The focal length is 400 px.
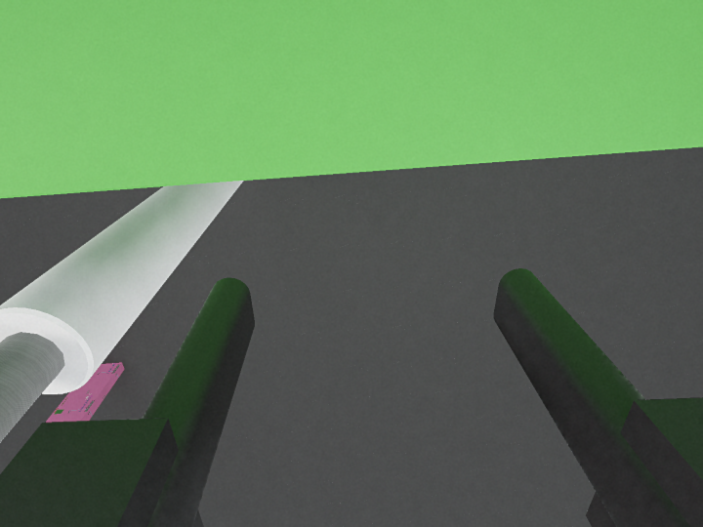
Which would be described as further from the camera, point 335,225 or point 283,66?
point 335,225

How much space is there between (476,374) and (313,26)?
1547 mm

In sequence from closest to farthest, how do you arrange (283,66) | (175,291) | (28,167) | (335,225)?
1. (283,66)
2. (28,167)
3. (335,225)
4. (175,291)

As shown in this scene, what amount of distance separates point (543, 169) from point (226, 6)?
1185 millimetres

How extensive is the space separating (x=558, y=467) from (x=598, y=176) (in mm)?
1389

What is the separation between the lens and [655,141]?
282 mm

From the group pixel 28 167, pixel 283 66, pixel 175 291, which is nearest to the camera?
pixel 283 66

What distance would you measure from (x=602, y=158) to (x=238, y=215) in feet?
3.691

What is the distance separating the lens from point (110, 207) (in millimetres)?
1223

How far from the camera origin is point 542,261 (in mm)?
1357

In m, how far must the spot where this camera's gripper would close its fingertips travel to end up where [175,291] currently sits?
1.375

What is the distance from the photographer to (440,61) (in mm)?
255

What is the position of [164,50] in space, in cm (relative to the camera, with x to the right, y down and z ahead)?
(-11.6, -13.2, 24.7)

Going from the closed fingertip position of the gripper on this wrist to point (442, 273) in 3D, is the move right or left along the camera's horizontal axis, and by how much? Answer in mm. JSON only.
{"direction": "right", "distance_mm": 305}

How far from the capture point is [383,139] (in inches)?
10.84

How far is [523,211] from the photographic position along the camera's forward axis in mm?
1273

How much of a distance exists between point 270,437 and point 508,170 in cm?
140.4

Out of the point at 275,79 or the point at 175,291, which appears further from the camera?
the point at 175,291

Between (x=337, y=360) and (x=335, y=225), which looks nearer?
(x=335, y=225)

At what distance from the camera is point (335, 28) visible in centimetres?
24.5

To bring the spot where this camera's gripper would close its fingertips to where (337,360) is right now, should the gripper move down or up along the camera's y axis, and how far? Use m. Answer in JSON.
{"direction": "down", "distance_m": 0.358}

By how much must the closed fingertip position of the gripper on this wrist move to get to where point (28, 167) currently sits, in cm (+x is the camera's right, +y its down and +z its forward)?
(-23.1, -8.0, 14.1)

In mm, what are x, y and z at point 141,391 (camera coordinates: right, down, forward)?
(-825, 503, 1564)

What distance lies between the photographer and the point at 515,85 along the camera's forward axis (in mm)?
262

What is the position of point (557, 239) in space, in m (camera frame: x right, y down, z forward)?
(0.681, -0.079, 1.322)

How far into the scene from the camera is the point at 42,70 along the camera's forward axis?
25.0cm

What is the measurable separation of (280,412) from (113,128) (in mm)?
1547
